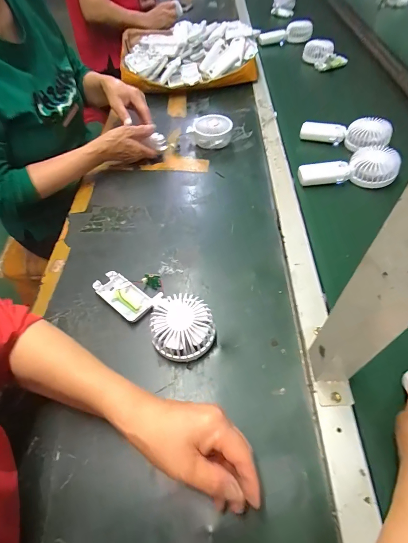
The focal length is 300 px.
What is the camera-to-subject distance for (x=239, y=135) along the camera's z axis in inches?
28.27

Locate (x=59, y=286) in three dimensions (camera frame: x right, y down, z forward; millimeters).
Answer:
(-230, 24, 477)

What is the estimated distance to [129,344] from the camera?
419mm

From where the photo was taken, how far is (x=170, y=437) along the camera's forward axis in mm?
268

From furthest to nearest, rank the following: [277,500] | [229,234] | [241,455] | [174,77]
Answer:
[174,77], [229,234], [277,500], [241,455]

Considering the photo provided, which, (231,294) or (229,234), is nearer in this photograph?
(231,294)

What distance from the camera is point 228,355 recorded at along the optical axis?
0.40 metres

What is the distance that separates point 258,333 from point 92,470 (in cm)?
25.6

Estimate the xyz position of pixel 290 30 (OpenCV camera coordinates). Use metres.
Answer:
(0.287, -0.803, 0.997)

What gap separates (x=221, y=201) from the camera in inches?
23.08

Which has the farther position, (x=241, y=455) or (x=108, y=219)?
(x=108, y=219)

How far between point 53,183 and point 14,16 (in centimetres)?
45.4

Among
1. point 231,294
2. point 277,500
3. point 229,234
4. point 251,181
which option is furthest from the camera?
point 251,181

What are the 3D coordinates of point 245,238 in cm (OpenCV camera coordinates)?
(7.1, -5.6, 51.8)

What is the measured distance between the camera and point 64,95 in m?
0.62

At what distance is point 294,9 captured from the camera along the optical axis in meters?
1.21

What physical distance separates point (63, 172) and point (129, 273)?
11.34 inches

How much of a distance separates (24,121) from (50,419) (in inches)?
19.61

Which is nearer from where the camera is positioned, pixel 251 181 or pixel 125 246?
pixel 125 246

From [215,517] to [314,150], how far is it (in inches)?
28.15

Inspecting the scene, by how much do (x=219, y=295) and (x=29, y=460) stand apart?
0.30 m

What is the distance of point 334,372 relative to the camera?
347 millimetres

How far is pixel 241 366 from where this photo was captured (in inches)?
15.40
